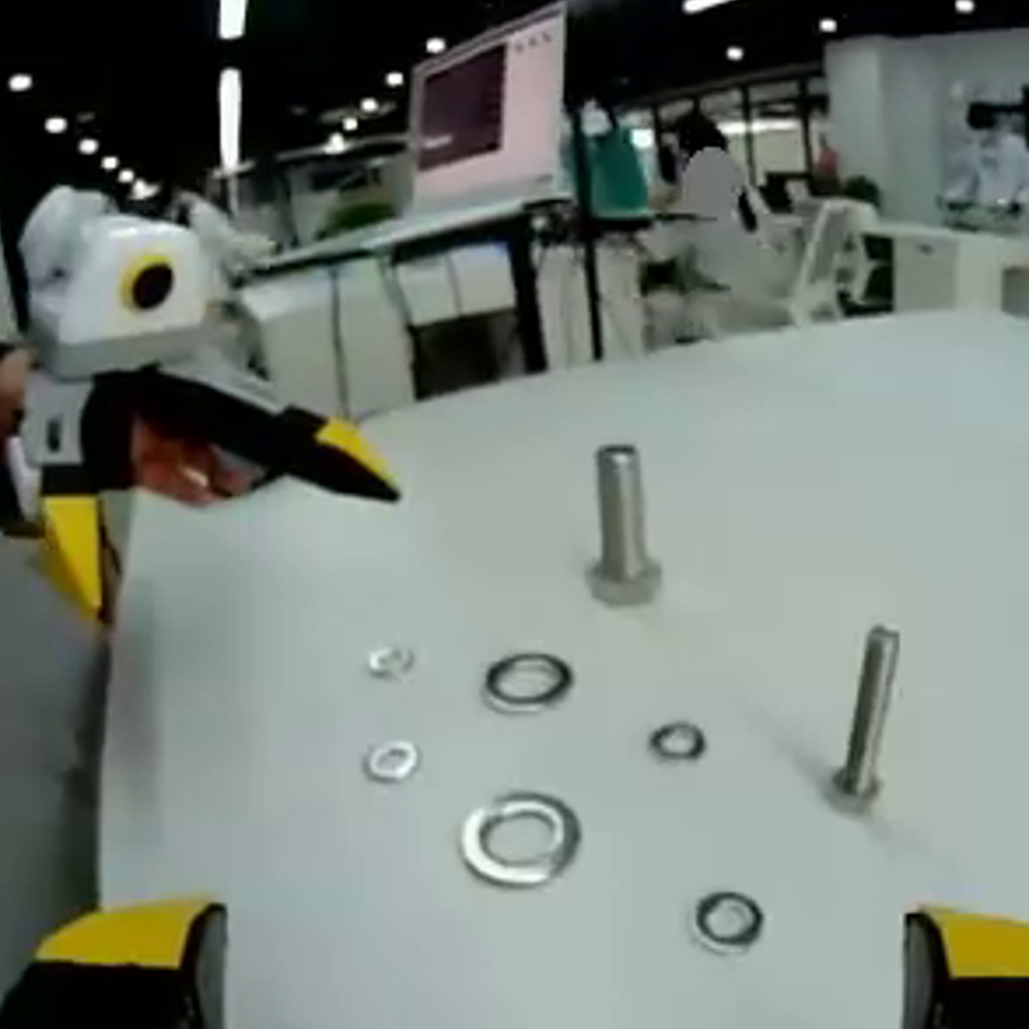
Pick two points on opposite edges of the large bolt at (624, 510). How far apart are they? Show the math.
Actual size ≈ 6.8 cm
Edges: (624, 446), (624, 603)
Size in the image = 603 − 446 = 157 px
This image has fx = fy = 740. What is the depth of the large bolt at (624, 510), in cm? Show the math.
Distance = focal length × actual size ÷ size in the image = 740 × 6.8 ÷ 157 = 32.1 cm
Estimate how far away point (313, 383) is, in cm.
201.1
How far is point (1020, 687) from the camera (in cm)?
23.8
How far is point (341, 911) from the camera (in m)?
0.196
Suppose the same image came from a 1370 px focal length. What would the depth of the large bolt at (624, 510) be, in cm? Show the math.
Distance = focal length × actual size ÷ size in the image = 1370 × 6.8 ÷ 157 = 59.3 cm
